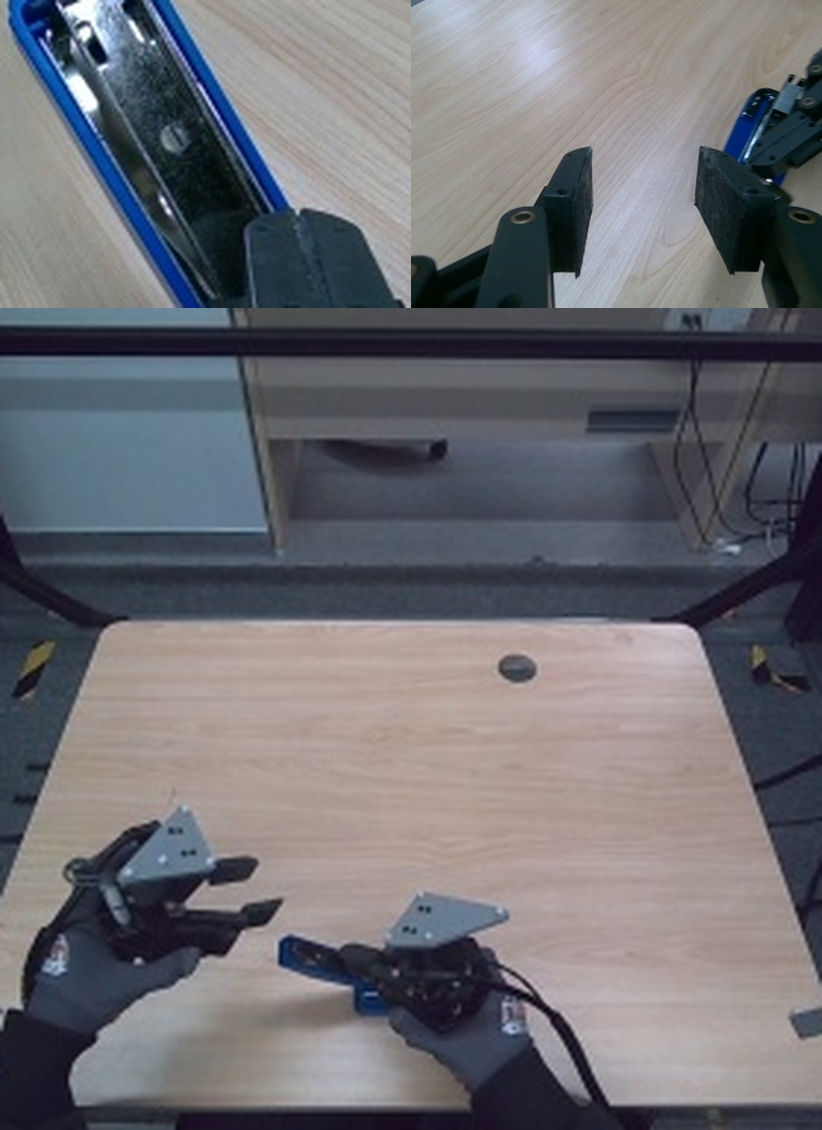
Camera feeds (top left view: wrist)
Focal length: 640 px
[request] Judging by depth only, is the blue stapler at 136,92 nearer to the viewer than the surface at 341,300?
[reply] No.
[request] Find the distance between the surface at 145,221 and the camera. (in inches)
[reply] Roughly 4.6 in.
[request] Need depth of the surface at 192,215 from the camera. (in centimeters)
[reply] Roughly 11.7 cm.
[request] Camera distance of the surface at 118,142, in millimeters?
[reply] Roughly 122 mm.
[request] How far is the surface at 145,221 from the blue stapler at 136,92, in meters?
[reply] Roughly 0.025 m.
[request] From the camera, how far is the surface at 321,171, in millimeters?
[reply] Roughly 212 mm.
